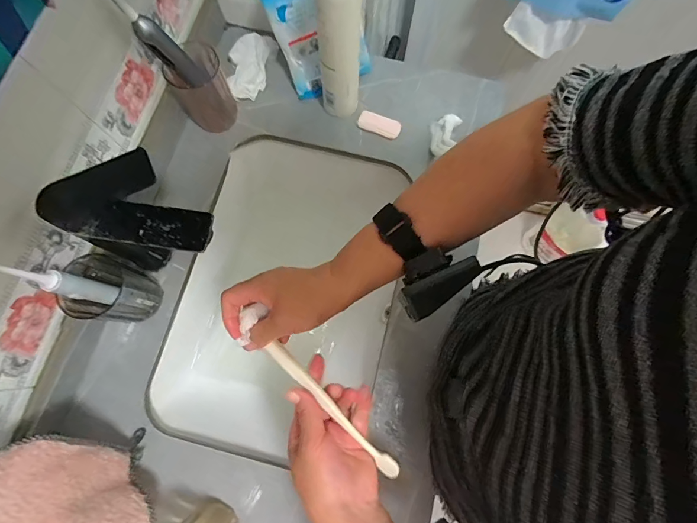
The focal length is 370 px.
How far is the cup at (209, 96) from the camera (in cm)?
51.1
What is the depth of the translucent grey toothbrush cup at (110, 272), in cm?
43.9
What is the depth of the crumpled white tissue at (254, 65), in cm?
56.1
